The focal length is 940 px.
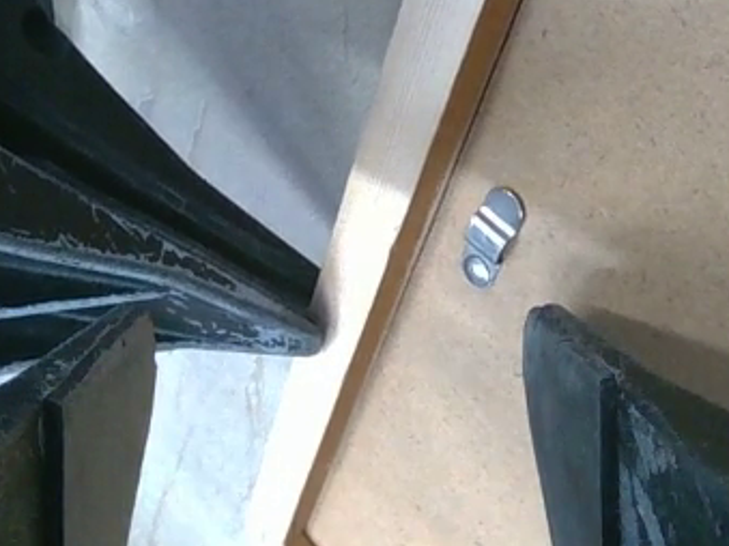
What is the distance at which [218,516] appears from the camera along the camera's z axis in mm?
326

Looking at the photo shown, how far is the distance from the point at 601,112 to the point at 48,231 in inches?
3.53

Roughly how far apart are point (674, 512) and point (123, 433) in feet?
0.24

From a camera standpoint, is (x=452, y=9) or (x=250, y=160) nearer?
(x=452, y=9)

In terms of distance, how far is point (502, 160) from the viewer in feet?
0.52

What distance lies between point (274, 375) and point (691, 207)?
151mm

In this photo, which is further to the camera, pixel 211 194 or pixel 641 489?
pixel 211 194

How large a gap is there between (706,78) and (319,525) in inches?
6.52

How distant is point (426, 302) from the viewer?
0.604 ft

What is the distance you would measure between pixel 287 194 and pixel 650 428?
0.14m

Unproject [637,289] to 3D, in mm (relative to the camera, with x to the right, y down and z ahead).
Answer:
(43, 2, 147)

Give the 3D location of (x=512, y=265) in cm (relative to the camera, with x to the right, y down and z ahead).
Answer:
(2.6, -0.1, 16.5)

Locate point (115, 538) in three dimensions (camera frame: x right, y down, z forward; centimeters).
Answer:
(-3.3, 3.5, 12.5)

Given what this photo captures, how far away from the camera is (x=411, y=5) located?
0.14 m

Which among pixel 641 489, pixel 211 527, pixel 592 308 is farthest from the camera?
pixel 211 527

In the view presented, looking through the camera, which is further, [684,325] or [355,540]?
[355,540]

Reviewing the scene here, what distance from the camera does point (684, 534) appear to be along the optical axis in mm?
81

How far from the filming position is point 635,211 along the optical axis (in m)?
0.14

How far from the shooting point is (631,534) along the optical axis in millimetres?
96

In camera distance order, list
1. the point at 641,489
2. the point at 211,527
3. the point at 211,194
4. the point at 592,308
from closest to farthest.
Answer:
the point at 641,489 → the point at 592,308 → the point at 211,194 → the point at 211,527

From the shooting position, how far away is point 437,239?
0.17m

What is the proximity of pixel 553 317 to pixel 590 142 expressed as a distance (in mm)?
28

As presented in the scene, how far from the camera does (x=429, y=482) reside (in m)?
0.21
